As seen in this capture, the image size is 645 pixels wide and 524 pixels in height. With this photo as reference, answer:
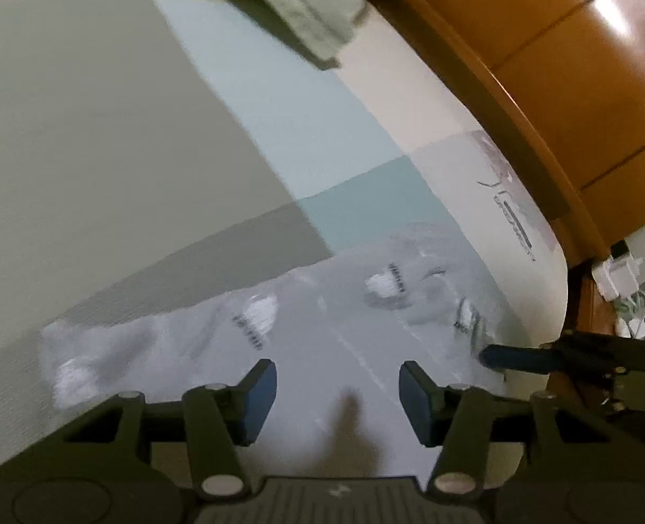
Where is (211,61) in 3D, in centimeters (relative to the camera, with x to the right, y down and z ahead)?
(-8.6, -15.5, 26.9)

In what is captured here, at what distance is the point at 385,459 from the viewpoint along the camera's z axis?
201mm

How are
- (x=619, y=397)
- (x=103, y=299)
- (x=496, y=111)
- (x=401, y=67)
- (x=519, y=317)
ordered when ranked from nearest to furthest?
(x=103, y=299) → (x=619, y=397) → (x=519, y=317) → (x=401, y=67) → (x=496, y=111)

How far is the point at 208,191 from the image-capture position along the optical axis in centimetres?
21.7

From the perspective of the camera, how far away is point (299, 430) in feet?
0.589

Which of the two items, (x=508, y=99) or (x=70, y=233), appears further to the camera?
(x=508, y=99)

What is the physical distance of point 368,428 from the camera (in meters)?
0.205

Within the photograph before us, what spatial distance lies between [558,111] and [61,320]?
0.687m

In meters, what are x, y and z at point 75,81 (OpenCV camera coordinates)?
(-0.152, -0.111, 0.189)

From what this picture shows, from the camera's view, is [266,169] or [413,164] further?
[413,164]

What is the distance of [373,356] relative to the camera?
0.232 meters

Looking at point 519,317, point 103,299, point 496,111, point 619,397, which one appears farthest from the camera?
point 496,111

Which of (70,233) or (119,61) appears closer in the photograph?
(70,233)

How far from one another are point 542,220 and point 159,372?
60.6cm

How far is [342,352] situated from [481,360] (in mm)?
143

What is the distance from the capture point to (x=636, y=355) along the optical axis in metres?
0.212

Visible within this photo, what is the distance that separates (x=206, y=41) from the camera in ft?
0.908

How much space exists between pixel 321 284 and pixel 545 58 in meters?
0.572

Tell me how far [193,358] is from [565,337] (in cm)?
27.1

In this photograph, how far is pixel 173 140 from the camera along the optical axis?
0.217m

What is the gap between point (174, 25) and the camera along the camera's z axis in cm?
26.3

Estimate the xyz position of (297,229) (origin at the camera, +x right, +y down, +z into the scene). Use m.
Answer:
(-0.016, -0.020, 0.245)

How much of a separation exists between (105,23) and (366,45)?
34.3 cm
